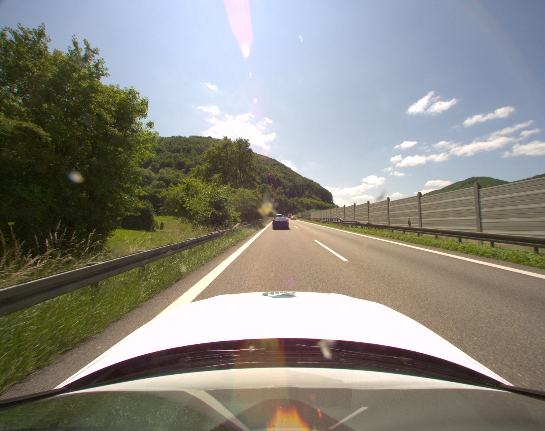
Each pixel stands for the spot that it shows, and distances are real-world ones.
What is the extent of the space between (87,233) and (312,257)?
39.6 ft

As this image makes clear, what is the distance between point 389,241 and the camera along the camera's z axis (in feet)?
37.7

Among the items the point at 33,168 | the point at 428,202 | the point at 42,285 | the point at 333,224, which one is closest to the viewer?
the point at 42,285

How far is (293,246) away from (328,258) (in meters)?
2.91

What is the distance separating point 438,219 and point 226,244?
1248cm

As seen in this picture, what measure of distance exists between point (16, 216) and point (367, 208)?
949 inches

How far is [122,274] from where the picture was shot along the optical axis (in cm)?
425

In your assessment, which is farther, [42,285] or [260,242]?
[260,242]

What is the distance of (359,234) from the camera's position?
1558cm

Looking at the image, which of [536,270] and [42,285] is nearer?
[42,285]

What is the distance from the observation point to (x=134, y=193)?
509 inches

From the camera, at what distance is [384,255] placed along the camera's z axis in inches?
302

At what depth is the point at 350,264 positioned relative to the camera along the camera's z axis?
6219 millimetres

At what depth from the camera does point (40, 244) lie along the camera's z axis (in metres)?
8.96

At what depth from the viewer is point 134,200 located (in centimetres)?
1412

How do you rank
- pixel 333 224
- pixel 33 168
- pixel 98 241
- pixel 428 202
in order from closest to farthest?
1. pixel 33 168
2. pixel 98 241
3. pixel 428 202
4. pixel 333 224

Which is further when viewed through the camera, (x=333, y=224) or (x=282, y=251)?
(x=333, y=224)

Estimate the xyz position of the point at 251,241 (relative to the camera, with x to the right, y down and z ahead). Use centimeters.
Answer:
(-146, 161, 1206)

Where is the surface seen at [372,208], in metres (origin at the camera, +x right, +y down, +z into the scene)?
(9.87, -0.64, 20.99)

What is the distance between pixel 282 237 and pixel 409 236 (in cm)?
762

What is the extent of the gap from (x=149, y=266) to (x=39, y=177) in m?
7.75

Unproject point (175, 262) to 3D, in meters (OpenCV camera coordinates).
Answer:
(-2.51, 1.20, 5.08)

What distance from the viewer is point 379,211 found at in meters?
19.5
